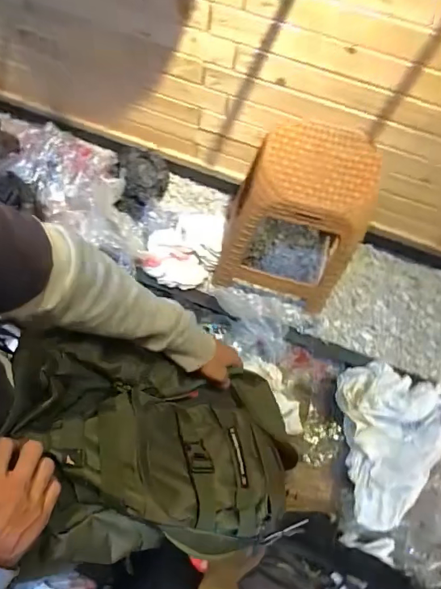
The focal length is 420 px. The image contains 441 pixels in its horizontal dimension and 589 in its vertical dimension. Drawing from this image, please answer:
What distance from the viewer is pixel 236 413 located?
0.605 meters

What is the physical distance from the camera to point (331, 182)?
1153mm

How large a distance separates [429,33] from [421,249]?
2.163 feet

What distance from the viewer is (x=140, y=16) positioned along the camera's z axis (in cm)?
131.5

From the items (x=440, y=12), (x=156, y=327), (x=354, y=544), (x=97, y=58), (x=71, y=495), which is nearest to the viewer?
(x=71, y=495)

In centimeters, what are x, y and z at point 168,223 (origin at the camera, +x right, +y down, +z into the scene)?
(-19.6, -21.6, 150.1)

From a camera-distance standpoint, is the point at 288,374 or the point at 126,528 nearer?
the point at 126,528

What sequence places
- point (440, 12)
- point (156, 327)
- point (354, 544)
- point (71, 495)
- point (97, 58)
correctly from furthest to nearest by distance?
point (97, 58), point (354, 544), point (440, 12), point (156, 327), point (71, 495)

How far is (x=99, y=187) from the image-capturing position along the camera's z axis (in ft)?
4.787

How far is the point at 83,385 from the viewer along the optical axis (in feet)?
1.708

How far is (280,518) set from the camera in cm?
50.4

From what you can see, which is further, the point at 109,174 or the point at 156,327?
the point at 109,174

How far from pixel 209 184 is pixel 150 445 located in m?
1.332

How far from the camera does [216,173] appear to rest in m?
1.637

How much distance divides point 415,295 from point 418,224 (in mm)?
254

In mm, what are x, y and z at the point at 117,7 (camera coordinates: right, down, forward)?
(-305, -751, 1325)

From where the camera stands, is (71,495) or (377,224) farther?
(377,224)

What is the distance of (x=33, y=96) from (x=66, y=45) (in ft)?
0.924

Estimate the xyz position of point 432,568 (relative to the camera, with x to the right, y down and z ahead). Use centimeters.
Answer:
(64.9, 85.4, 123.6)

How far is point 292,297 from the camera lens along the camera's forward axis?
1.512 metres

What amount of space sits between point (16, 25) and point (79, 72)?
0.215 metres

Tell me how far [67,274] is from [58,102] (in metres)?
1.436

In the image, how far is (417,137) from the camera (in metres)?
1.310
